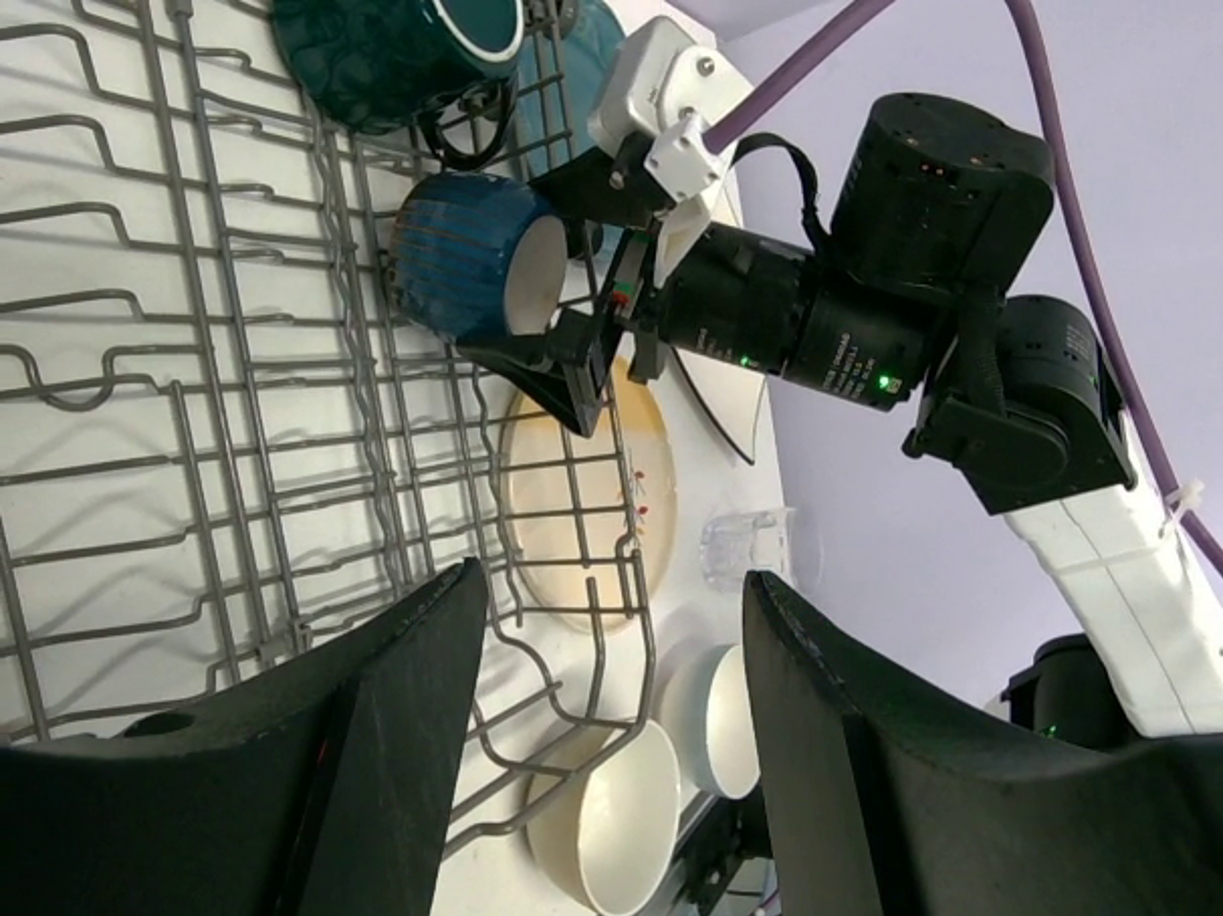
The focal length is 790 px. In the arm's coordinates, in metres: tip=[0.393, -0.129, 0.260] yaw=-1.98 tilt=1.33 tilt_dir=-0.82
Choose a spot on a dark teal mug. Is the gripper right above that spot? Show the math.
Dark teal mug: pixel (378, 61)
Going straight down, the gripper lands at: (39, 611)
Gap right in the image ≈ 0.073 m
Gap up in the image ≈ 0.253 m
Image right, in the arm's axes = (cos(yaw), sin(yaw)) = (cos(-1.98), sin(-1.98)) = (-0.398, -0.917)
Image up, in the arm's axes = (-sin(yaw), cos(yaw)) = (0.917, -0.398)
Move = gap right * image right + gap up * image up = 0.073 * (-0.398, -0.917) + 0.253 * (0.917, -0.398) = (0.203, -0.168) m
Target = tip + move = (0.393, -0.129) + (0.203, -0.168) = (0.596, -0.297) m
Distance to move = sqrt(0.203^2 + (-0.168)^2) = 0.264 m
Lined up (within 0.02 m)? 0.264 >= 0.02, so no
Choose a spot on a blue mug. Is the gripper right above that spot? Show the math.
Blue mug: pixel (477, 243)
Going straight down, the gripper lands at: (39, 611)
Gap right in the image ≈ 0.114 m
Gap up in the image ≈ 0.172 m
Image right, in the arm's axes = (cos(yaw), sin(yaw)) = (cos(-1.98), sin(-1.98)) = (-0.398, -0.917)
Image up, in the arm's axes = (-sin(yaw), cos(yaw)) = (0.917, -0.398)
Move = gap right * image right + gap up * image up = 0.114 * (-0.398, -0.917) + 0.172 * (0.917, -0.398) = (0.112, -0.173) m
Target = tip + move = (0.393, -0.129) + (0.112, -0.173) = (0.505, -0.302) m
Distance to move = sqrt(0.112^2 + (-0.173)^2) = 0.206 m
Lined up (within 0.02 m)? 0.206 >= 0.02, so no
